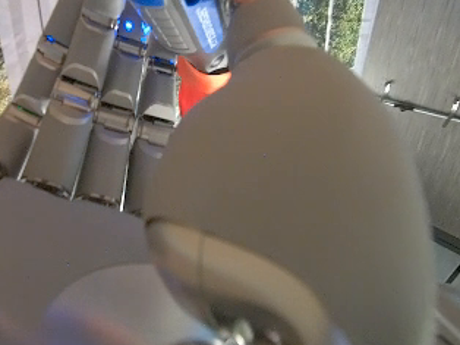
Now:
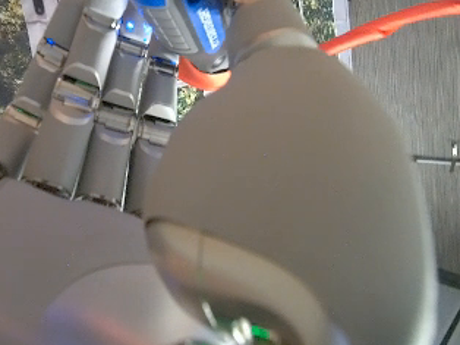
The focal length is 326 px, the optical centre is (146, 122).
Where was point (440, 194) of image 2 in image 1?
[425, 145]
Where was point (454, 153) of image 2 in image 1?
[454, 108]
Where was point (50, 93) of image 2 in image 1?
moved
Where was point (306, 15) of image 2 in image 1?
out of view
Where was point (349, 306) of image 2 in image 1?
on the gripper
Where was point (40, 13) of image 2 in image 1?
out of view
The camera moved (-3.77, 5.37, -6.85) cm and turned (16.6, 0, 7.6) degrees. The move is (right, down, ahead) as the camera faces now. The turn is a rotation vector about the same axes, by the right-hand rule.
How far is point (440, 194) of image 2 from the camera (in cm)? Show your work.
In image 1: (425, 145)
Lens distortion: small, but non-square pixels can throw off triangulation
Depth ≈ 168.6 cm
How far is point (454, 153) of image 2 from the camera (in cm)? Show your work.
In image 1: (454, 108)
Lens distortion: small
With the camera's turn undone = (454, 108) rotated by (-16.6, 0, -7.6) degrees = (459, 162)
Parallax in y = 162 − 153 = 9 px, too small to triangulate
Depth ≈ 161.2 cm
